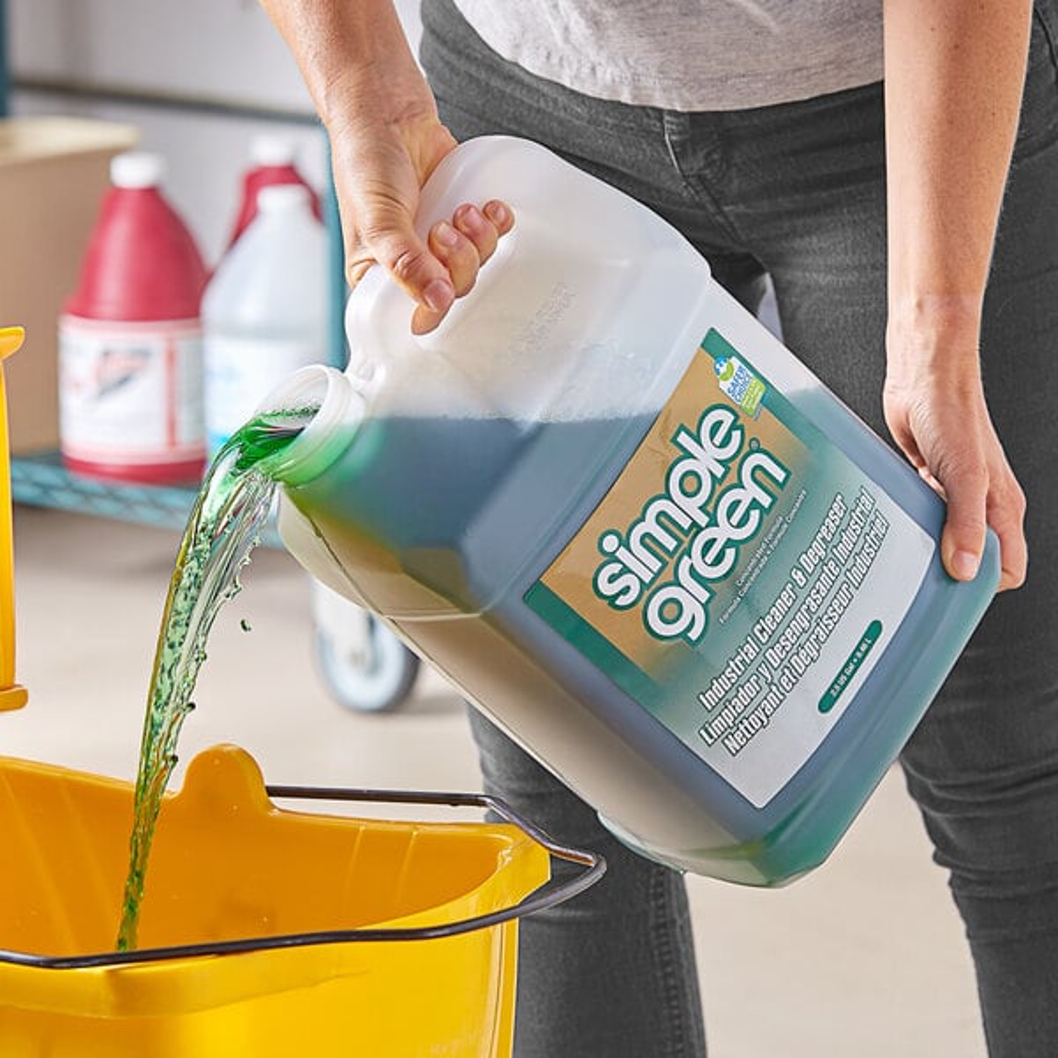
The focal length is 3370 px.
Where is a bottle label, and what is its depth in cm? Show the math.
Location: (737, 573)
Edge pixels: (720, 334), (752, 803)
Size in pixels = √((752 - 720)² + (803 - 334)²) = 470 px
True size ≈ 22.5 cm
Distance = focal length × true size / size in pixels = 3370 × 22.5 / 470 = 161.3 cm
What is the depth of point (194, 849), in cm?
169.8
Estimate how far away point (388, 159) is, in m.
1.675
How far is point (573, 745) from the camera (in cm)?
161.1
